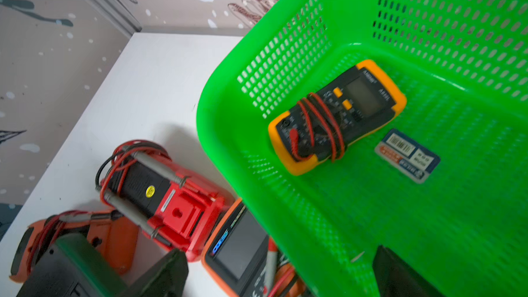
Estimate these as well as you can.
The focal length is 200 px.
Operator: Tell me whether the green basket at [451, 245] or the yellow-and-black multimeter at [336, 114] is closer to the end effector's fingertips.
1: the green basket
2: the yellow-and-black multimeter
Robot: 2: the yellow-and-black multimeter
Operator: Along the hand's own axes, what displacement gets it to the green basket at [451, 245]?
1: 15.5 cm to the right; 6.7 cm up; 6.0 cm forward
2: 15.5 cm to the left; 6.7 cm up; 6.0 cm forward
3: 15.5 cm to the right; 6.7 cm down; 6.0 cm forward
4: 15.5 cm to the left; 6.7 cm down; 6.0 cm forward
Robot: 3: 15.5 cm to the right; 6.7 cm down; 6.0 cm forward
